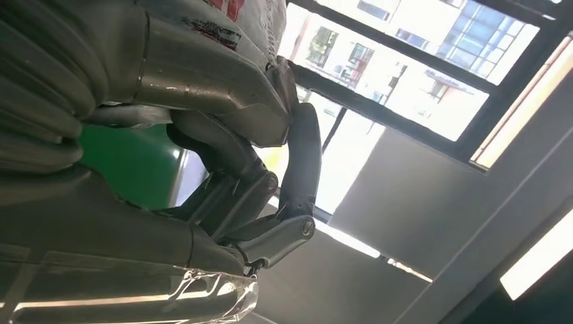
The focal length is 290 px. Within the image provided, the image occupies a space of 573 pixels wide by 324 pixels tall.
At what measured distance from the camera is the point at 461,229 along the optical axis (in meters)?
3.208

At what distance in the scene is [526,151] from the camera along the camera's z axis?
2.801 meters

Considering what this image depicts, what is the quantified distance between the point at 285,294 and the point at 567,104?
375.6 centimetres

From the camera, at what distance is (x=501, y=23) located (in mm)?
2534

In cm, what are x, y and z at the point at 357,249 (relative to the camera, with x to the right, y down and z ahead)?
(88.4, 103.4, 358.0)

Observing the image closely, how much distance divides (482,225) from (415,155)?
1107 millimetres

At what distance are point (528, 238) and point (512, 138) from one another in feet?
3.834

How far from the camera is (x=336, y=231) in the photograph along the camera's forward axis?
3561 mm

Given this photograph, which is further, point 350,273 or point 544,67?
point 350,273

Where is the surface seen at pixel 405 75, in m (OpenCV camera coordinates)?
(1.171, -0.881, 2.819)

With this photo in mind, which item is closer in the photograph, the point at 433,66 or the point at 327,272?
the point at 433,66

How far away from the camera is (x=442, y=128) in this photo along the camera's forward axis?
2.920 meters

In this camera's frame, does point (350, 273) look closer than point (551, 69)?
No

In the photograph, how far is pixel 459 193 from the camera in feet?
10.084

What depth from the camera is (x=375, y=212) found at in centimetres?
333.7

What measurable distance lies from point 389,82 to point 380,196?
48.62 inches

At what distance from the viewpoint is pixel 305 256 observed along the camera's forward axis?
376.2 centimetres

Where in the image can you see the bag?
[251, 16]
